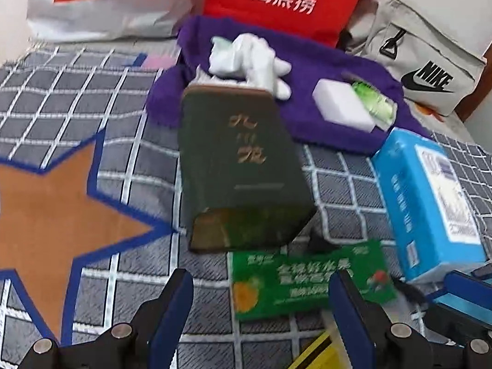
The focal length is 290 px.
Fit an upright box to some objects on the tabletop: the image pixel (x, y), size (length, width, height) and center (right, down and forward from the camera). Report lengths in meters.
dark green box: [245, 186]; [0.115, 0.079, 0.061]; [-0.011, -0.013, 0.214] m

